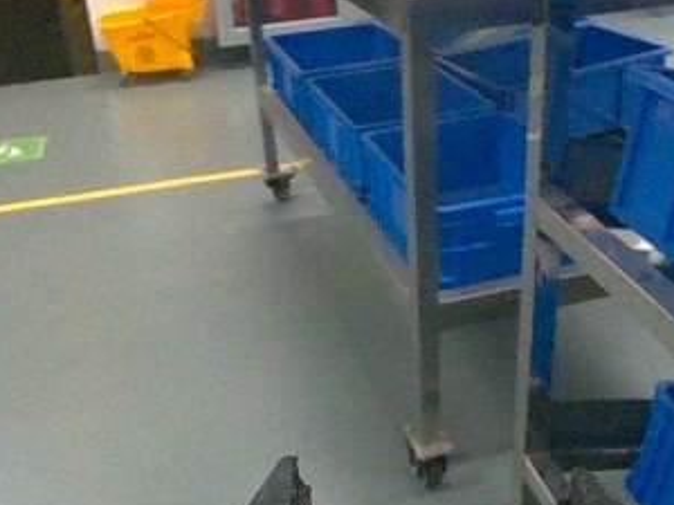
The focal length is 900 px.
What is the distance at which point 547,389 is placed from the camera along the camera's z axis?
1274mm

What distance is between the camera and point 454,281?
1516 millimetres

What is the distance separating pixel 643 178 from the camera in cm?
100.5

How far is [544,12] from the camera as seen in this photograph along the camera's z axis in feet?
3.396

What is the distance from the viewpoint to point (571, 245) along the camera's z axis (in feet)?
3.455

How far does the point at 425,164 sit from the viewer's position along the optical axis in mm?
1370
